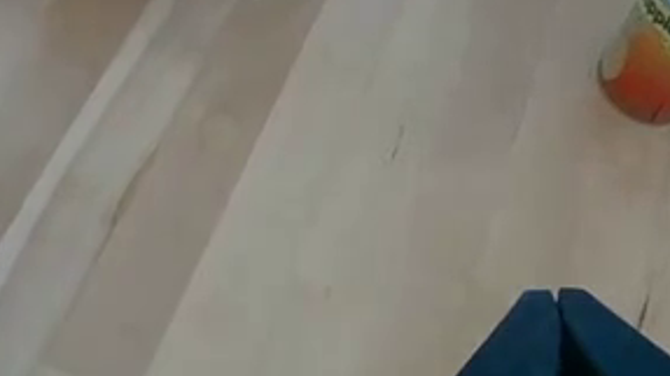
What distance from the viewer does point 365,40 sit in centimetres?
47.5

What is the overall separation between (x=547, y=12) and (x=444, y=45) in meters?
0.078

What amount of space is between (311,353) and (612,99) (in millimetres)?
243

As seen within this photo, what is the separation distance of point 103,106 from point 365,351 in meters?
0.199

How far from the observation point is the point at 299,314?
0.404 m

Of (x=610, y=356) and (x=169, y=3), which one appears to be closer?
(x=610, y=356)

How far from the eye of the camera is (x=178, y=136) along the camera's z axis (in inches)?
17.46

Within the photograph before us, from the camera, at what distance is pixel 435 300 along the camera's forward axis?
409mm

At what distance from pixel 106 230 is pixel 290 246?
0.094 m

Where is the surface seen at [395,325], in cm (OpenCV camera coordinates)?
(3.3, 7.3, 40.2)

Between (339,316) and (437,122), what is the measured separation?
0.132 meters

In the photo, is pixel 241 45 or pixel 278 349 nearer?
pixel 278 349

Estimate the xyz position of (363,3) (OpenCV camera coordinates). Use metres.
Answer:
(0.019, -0.117, 0.486)

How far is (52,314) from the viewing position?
1.317 ft

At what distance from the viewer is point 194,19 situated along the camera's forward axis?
1.560 ft

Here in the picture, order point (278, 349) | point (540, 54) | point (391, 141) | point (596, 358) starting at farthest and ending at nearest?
1. point (540, 54)
2. point (391, 141)
3. point (278, 349)
4. point (596, 358)

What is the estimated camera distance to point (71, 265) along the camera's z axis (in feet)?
1.351

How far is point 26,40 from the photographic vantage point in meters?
0.464

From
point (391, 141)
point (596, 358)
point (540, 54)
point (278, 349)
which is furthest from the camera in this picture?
point (540, 54)

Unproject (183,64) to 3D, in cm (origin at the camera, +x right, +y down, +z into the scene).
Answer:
(-8.5, -7.2, 46.3)

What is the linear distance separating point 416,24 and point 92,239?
227 millimetres

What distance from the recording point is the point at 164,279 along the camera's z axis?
41.0cm

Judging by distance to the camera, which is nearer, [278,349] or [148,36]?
[278,349]
